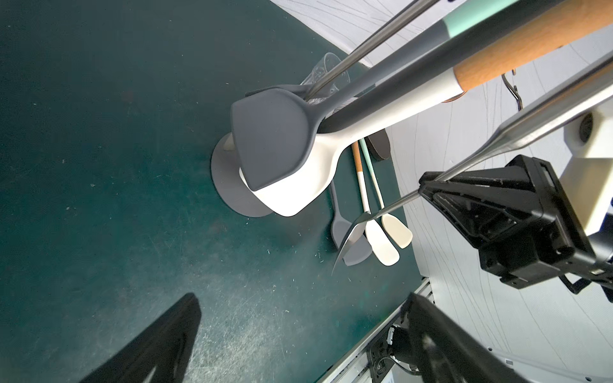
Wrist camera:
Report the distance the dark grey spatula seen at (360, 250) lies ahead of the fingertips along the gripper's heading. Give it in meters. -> 0.272 m
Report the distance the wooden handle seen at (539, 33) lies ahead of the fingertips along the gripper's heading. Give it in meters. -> 0.070 m
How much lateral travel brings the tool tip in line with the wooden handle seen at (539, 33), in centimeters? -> 12.4 cm right
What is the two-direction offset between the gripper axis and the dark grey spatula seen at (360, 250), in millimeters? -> 118 mm right, then 221 mm down
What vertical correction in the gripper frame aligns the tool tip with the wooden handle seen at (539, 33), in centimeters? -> 10.4 cm up
